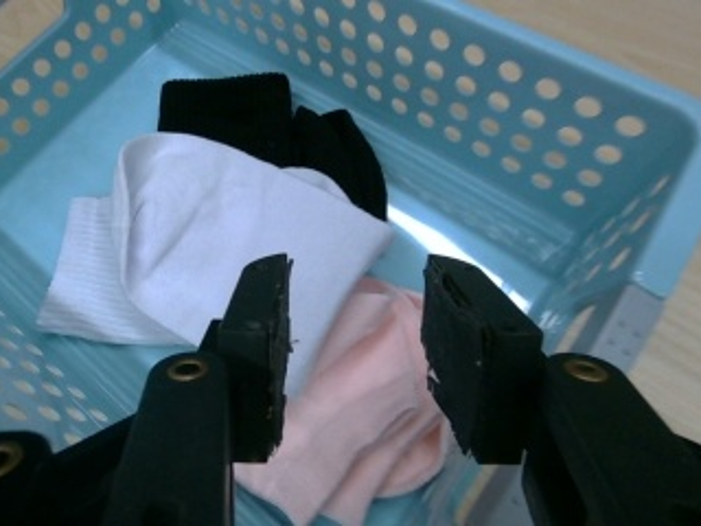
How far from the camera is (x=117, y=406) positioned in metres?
0.207

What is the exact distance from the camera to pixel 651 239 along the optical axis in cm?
14.0

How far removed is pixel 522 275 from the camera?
0.728 ft

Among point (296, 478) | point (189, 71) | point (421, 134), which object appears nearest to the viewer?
point (296, 478)

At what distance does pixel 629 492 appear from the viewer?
5.0 cm

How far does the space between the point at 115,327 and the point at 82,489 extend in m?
0.171

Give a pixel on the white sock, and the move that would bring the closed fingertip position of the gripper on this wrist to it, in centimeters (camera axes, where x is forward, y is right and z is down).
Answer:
(224,220), offset (8.5, -5.3, -2.4)

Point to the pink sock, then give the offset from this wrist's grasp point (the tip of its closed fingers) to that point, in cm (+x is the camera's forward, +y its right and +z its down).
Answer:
(366, 404), offset (7.1, 0.6, 4.8)

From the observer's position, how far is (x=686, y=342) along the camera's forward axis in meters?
0.211

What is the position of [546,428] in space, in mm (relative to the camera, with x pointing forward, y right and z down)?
(70, 28, 24)

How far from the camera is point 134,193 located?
0.628ft

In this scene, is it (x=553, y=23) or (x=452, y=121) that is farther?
(x=553, y=23)

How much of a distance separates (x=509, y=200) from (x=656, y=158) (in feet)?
0.228

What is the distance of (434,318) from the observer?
0.310 feet

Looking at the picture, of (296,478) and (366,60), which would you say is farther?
(366,60)

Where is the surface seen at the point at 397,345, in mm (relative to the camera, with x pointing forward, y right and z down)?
(193, 18, 33)

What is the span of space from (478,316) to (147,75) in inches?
10.72

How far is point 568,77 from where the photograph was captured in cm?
16.8

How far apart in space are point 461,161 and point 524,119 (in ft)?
0.155
